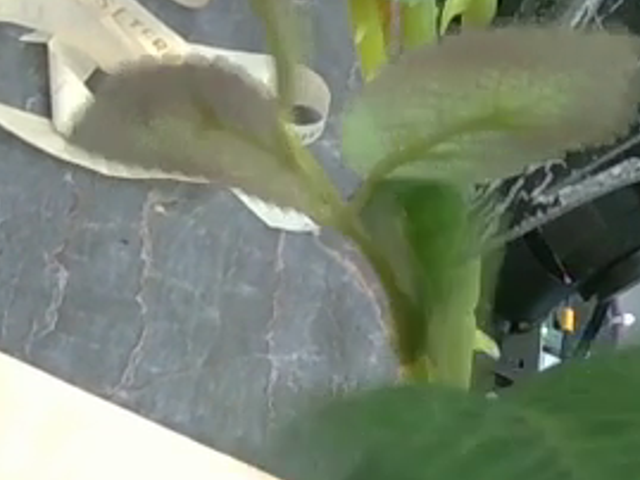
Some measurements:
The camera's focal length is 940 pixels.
Seen from the camera, of the spot at (115, 51) and the spot at (408, 269) the further one is the spot at (115, 51).
distance from the spot at (210, 241) to the spot at (134, 46) is roughly 11.1 cm
The camera is separated from the spot at (210, 241) by 49.2 cm.
The spot at (134, 46) appears at a camera distance of 51.3 cm.
The distance from the camera to the spot at (391, 72) is 10.0 cm.
The direct distance between the spot at (179, 41) and the spot at (408, 269) works out to 46.0 cm.
